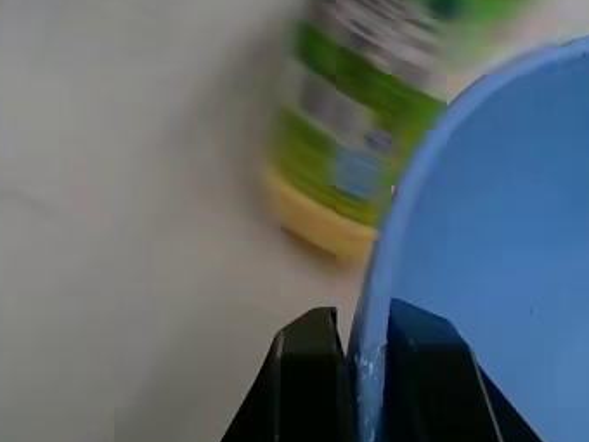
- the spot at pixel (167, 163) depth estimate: 10 in.
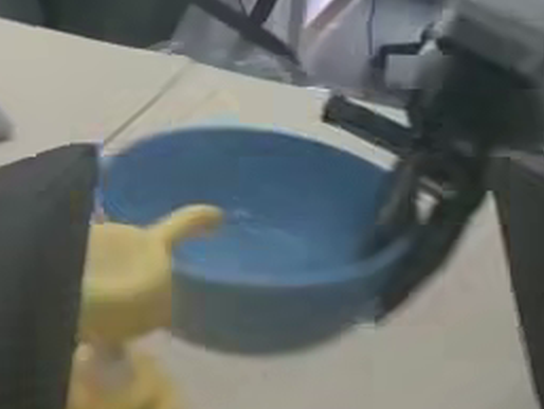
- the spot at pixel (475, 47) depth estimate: 13 in.
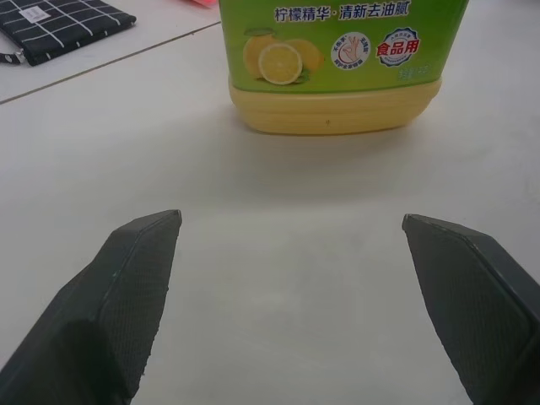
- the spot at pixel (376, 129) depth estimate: 9 in.
